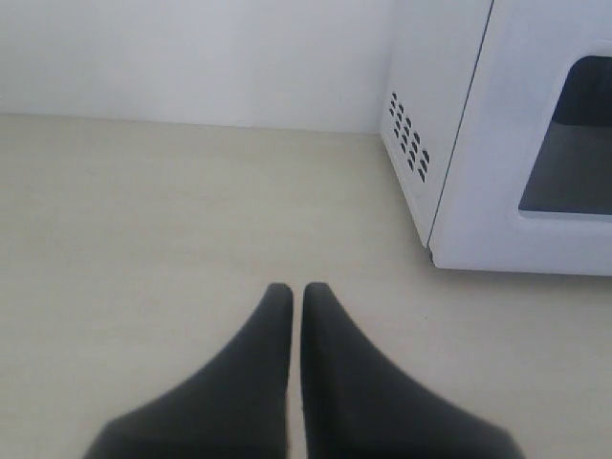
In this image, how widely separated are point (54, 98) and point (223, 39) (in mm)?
240

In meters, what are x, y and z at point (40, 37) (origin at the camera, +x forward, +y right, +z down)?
(0.585, -0.324, -0.210)

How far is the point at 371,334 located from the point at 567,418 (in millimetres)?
136

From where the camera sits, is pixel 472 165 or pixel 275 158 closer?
pixel 472 165

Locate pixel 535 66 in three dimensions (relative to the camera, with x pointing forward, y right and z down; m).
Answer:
(0.313, 0.152, -0.093)

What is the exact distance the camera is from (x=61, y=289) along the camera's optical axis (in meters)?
0.377

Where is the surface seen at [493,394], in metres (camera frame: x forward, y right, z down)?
(0.321, 0.128, 0.126)

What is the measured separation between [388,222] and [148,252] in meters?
0.238

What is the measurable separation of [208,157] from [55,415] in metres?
0.353

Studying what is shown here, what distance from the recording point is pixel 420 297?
0.395 m

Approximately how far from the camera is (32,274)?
38.9 cm

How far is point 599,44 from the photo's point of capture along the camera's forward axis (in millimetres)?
303

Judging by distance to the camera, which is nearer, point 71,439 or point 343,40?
point 71,439

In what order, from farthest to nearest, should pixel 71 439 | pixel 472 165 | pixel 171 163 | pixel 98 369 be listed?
1. pixel 171 163
2. pixel 472 165
3. pixel 98 369
4. pixel 71 439

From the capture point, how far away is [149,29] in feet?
1.906

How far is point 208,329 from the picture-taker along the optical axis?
352 millimetres

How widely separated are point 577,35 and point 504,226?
149 millimetres

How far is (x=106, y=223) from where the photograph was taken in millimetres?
455

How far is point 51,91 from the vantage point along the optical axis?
62.3 cm

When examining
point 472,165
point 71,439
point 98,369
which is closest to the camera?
point 71,439

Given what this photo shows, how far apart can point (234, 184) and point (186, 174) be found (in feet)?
0.193

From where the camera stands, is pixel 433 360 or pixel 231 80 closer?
pixel 433 360

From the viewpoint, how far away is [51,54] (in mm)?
597
